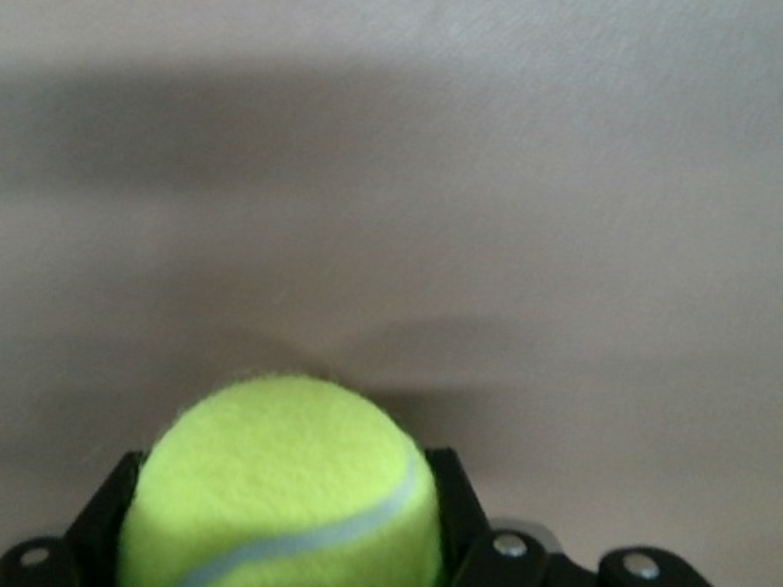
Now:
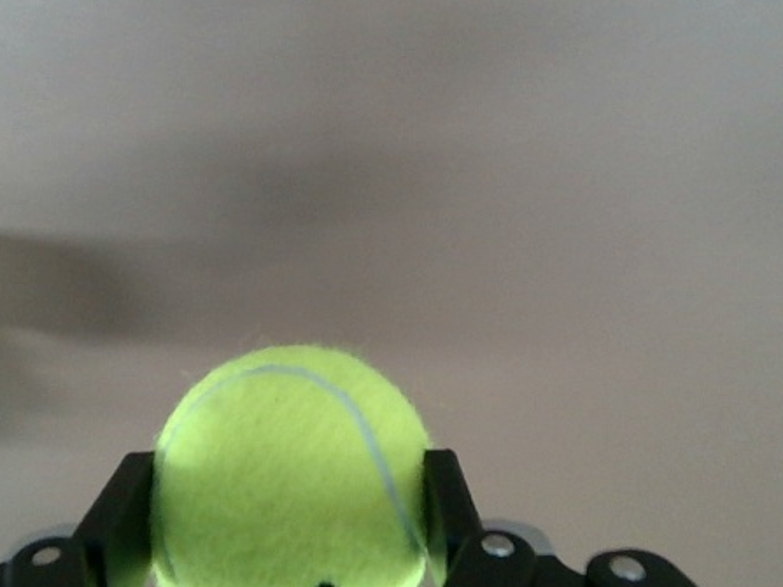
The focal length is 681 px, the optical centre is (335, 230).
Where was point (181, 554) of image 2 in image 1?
moved
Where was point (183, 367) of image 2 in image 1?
out of view
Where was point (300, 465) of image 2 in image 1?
moved
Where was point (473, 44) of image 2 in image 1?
[146, 160]
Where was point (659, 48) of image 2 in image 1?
[493, 187]
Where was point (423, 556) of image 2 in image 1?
moved
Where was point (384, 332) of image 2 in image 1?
out of view
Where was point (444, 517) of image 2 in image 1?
on the gripper
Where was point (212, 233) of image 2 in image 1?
out of view
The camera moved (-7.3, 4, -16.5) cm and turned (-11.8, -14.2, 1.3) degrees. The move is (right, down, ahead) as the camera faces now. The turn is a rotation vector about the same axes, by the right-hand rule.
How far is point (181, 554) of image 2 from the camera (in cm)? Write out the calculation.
In image 1: it moved, so can't triangulate
Estimated depth ≈ 13.0 cm
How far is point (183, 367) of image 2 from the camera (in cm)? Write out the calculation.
In image 1: out of view, so can't triangulate
Estimated depth ≈ 46.9 cm
